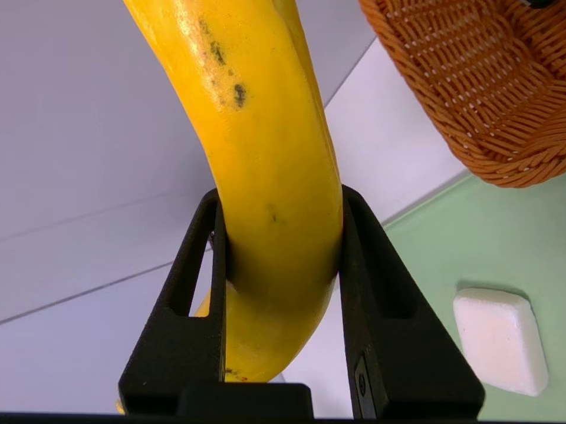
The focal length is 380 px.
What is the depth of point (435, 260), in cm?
39.5
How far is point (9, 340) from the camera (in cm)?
73.0
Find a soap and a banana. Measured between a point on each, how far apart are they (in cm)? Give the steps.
Soap: at (497, 325), depth ≈ 32.2 cm
Banana: at (230, 45), depth ≈ 7.4 cm
Gap in the image plane ≈ 25.2 cm
Depth gap = 32.2 - 7.4 = 24.8 cm
Straight-line distance = sqrt(gap in the image plane^2 + depth gap^2) = sqrt(25.2^2 + 24.8^2) = 35.4 cm
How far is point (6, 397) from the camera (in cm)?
70.5
